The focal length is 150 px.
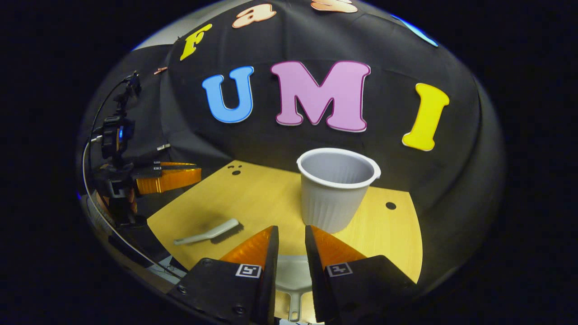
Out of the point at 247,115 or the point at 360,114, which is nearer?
the point at 360,114

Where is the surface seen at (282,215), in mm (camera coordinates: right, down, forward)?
(-28, 204, 501)

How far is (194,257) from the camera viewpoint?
289 mm

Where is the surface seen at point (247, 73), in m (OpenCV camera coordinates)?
(-0.175, -0.438, 0.464)

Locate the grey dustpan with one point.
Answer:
(293, 280)

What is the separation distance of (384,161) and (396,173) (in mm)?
96

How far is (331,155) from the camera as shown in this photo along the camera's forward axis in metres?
0.461

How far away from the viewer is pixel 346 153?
0.450m

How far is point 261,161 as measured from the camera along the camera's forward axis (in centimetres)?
81.3

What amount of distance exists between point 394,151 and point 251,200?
62.8cm

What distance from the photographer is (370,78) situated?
32.6cm

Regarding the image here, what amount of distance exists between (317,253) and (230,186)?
67.7cm

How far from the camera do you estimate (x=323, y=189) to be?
0.313 m

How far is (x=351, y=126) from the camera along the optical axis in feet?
1.541

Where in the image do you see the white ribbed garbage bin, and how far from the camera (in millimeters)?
(336,189), 294 millimeters

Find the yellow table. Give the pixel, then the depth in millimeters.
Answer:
(262,194), 621 millimeters

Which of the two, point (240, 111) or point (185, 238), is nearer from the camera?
point (185, 238)

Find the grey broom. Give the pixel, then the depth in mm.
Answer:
(224, 228), 370 mm

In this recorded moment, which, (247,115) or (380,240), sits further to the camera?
(247,115)

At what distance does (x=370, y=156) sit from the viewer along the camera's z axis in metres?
0.515

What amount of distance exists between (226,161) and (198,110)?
438 mm
